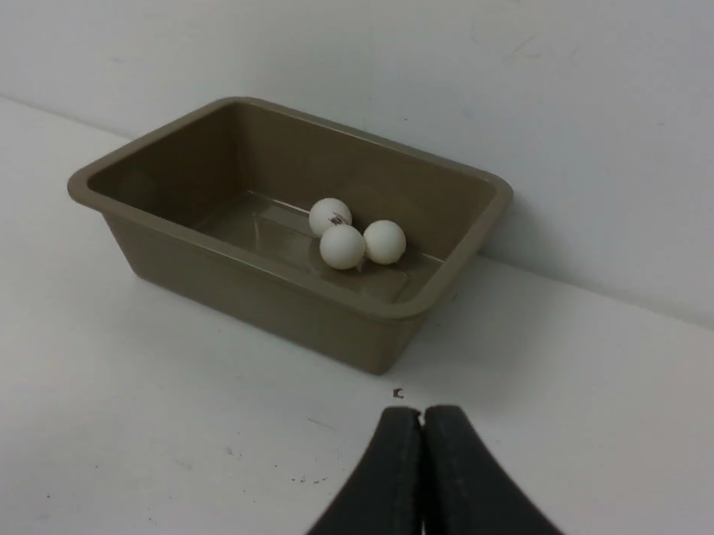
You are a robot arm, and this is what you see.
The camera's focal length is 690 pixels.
the spot at pixel [369, 28] depth value ... 59.8 cm
line length the spot at pixel [26, 477] to the spot at pixel [411, 210] ... 37.3 cm
camera-to-spot at pixel [26, 477] distance ... 43.5 cm
depth at the spot at pixel [411, 210] ... 64.0 cm
Euclidean distance the spot at pixel [369, 28] to the spot at pixel [220, 164] ... 19.5 cm
estimated 3D distance, the spot at pixel [338, 476] to the spot at pixel [685, 122] ... 36.8 cm
camera-to-spot at pixel [338, 476] distance ... 44.6 cm
